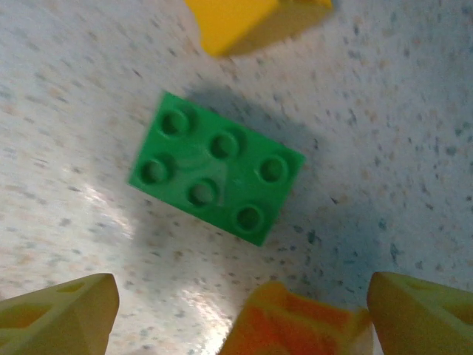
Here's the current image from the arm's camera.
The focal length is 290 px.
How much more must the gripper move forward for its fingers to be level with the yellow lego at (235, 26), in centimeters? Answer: Roughly 2.4 cm ahead of the tips.
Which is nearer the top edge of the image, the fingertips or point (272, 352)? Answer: The fingertips are nearer the top of the image than point (272, 352).
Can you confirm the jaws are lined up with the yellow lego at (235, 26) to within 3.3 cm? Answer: no
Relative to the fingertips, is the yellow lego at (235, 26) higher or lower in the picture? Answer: The yellow lego at (235, 26) is higher in the picture.
